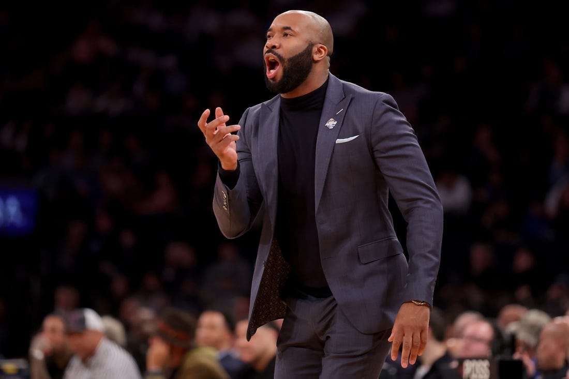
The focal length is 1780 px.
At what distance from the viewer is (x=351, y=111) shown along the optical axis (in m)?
6.53

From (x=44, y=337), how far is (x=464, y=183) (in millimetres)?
6679

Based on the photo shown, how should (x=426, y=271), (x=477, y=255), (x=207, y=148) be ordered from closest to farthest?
(x=426, y=271), (x=477, y=255), (x=207, y=148)

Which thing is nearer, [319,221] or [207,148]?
[319,221]

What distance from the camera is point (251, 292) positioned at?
6727mm

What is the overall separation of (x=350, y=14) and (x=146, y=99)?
127 inches

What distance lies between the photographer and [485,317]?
58.9ft

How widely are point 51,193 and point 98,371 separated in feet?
29.5

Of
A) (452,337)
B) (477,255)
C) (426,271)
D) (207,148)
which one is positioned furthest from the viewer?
(207,148)

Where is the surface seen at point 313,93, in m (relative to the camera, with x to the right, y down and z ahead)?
(0.11, -0.36, 6.76)

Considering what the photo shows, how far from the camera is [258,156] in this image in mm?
6809

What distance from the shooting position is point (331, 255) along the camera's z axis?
20.9 feet

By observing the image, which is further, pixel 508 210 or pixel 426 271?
pixel 508 210

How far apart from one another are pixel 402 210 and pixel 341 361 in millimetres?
592

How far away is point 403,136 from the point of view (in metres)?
6.34

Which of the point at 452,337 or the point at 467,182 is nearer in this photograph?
the point at 452,337

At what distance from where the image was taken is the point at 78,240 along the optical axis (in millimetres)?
22750

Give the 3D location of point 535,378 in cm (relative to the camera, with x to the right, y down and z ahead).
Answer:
(177, 133, 1251)

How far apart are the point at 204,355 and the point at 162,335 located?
14.7 inches

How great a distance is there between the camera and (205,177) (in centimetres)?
2333

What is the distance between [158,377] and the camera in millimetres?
13328

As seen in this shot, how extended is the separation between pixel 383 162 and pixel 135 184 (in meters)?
18.2

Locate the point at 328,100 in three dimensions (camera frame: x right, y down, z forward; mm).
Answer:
(164, -333, 6641)
